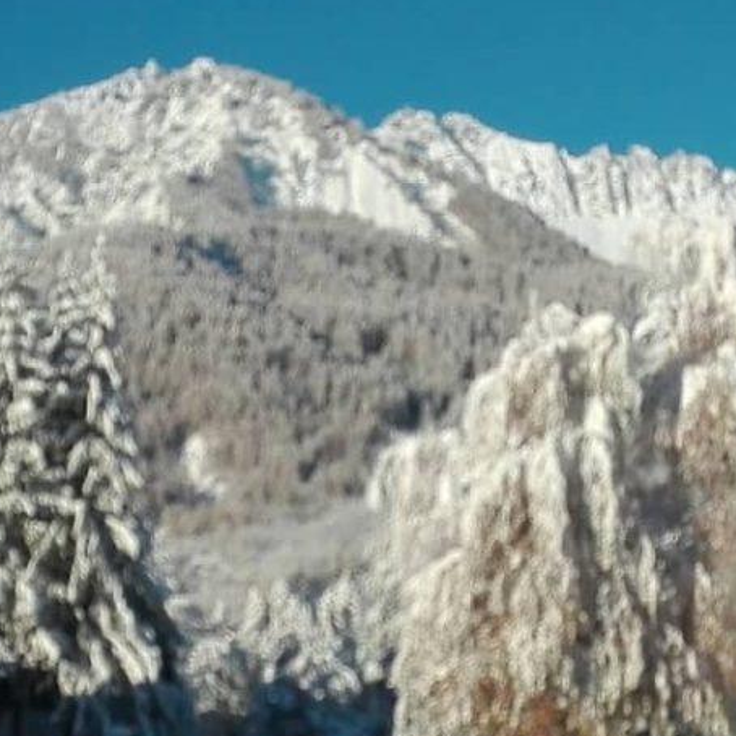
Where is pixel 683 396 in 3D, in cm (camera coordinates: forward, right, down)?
(3095, 493, 45)

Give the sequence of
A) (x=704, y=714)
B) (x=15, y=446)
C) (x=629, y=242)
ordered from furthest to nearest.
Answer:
(x=15, y=446) → (x=629, y=242) → (x=704, y=714)

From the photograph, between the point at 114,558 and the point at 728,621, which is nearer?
the point at 728,621

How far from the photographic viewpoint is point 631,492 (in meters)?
30.6

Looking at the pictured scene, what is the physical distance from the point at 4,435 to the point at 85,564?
181 inches

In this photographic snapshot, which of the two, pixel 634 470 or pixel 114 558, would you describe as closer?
pixel 634 470

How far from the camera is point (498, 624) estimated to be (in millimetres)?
30363

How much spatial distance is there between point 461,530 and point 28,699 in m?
29.7

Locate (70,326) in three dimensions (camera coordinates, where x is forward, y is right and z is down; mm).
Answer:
(58498, -8714, -1201)

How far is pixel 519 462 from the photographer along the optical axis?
30814 millimetres

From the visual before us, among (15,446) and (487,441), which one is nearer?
(487,441)

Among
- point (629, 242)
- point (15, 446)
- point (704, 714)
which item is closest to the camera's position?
point (704, 714)

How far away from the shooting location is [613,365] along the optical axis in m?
31.5

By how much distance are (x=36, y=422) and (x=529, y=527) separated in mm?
28438

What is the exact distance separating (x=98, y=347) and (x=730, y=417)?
30.4 meters

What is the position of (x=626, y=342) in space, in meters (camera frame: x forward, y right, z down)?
(32.03, 4.18, -0.40)

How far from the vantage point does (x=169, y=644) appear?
57.9 meters

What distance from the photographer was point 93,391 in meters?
57.0

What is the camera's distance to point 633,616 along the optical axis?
2965 centimetres

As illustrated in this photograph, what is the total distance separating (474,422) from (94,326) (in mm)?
27781

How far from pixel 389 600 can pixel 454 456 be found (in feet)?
13.0

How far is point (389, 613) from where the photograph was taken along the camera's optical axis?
3471 cm

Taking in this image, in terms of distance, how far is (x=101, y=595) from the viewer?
5566cm
